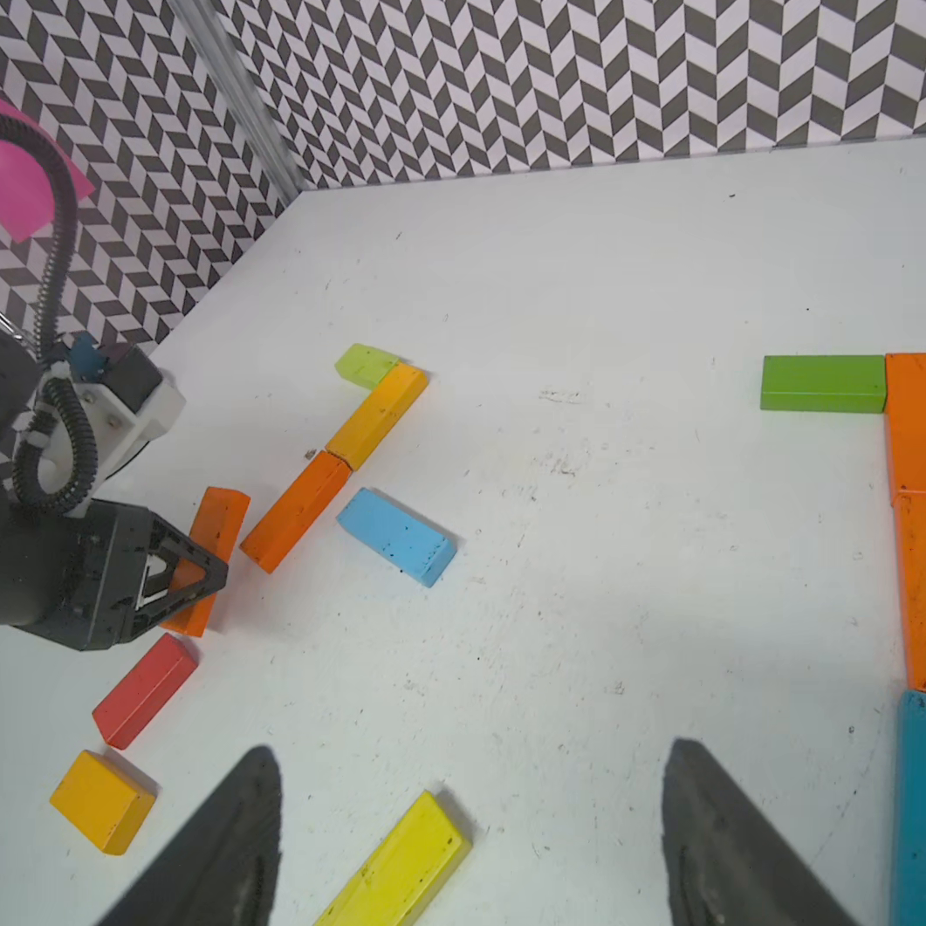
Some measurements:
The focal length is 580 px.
Query: Is the lime block at (365,364) within 2 inches of the gripper's line of approach?
Result: no
Query: Sideways adjustment for the yellow-orange block at (378,414)? Report lengths in inches.
Result: left by 1.9
Query: fingertips to the lime block at (365,364), forward component along the gripper's pointing direction only? Report lengths in inches. Digits only.
Result: 15.9
